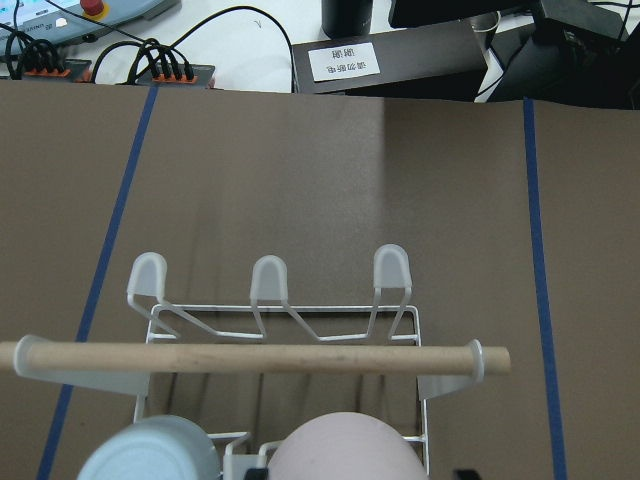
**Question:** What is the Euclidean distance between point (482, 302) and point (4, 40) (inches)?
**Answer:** ~27.7 in

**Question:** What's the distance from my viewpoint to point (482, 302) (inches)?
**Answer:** ~16.0 in

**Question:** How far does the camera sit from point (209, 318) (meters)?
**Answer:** ~0.406 m

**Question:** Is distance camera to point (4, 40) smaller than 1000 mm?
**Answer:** yes

